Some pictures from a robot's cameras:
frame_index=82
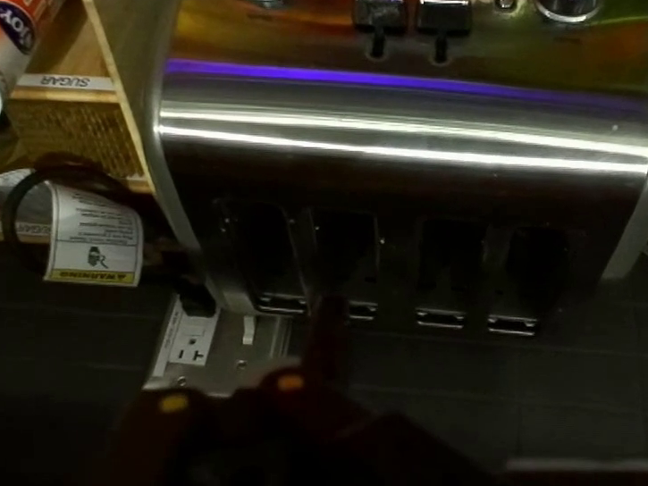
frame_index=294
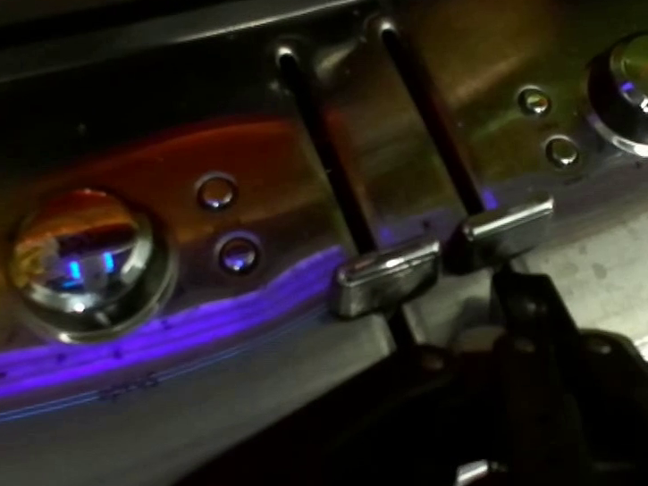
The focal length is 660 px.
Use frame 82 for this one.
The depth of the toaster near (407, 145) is 341mm.
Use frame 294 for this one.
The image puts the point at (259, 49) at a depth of 197mm.
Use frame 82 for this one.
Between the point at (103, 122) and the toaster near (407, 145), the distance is 238mm.
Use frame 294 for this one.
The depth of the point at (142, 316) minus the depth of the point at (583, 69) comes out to -38mm.
